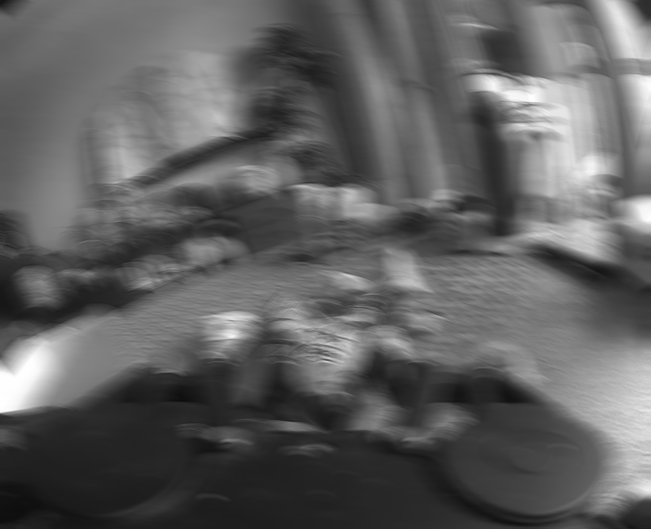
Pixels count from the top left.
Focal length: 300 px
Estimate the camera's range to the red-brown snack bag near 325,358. About 12.2cm.
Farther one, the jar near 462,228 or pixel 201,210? Pixel 201,210.
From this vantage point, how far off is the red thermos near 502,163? About 41.4cm.
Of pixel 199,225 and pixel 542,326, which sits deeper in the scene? Pixel 199,225.
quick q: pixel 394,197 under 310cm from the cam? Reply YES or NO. YES.
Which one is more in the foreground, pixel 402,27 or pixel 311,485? Pixel 311,485.
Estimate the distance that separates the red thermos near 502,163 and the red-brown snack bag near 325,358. About 47.6cm.
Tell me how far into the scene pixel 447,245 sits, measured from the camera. About 50.4cm.
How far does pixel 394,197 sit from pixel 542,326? About 150.3cm.
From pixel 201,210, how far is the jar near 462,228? About 173.0cm.
